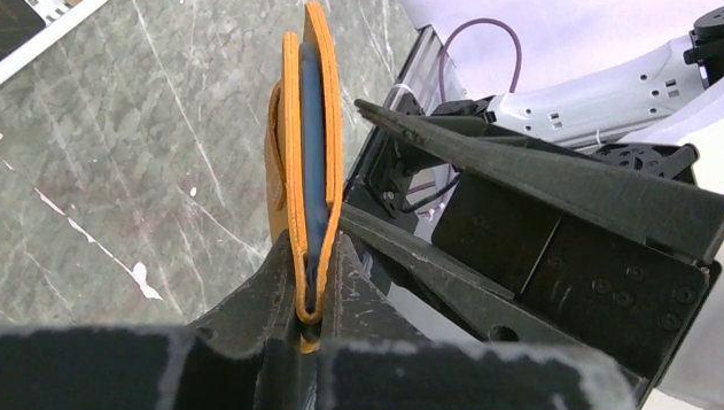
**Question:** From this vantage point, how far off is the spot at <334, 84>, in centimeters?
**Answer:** roughly 11.7cm

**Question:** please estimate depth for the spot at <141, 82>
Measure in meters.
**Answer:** roughly 0.380m

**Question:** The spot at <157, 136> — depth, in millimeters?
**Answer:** roughly 384mm

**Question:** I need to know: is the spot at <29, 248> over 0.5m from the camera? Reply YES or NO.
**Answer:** NO

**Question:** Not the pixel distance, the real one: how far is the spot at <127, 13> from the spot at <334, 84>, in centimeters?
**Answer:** roughly 34.2cm

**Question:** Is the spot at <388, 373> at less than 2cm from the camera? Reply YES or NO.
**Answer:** NO

